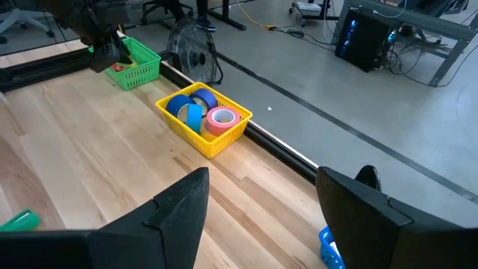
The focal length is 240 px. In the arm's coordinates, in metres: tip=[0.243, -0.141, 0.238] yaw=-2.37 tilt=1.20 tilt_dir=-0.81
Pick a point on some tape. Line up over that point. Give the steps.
Tape: at (198, 110)
Where the gripper would land: below the picture
Error right in the picture ~ -0.088 m
Error up in the picture ~ 0.285 m
Picture right, in the arm's axes = (cos(yaw), sin(yaw)) = (cos(-2.37), sin(-2.37)) = (-0.717, -0.697)
Picture up, in the arm's axes = (-sin(yaw), cos(yaw)) = (0.697, -0.717)
Move = error right * picture right + error up * picture up = -0.088 * (-0.717, -0.697) + 0.285 * (0.697, -0.717) = (0.262, -0.143) m
Goal = tip + move = (0.243, -0.141) + (0.262, -0.143) = (0.505, -0.284) m
Length of the move = sqrt(0.262**2 + (-0.143)**2) = 0.298 m
Lined up before the move (within 0.02 m)? 0.298 >= 0.02, so no
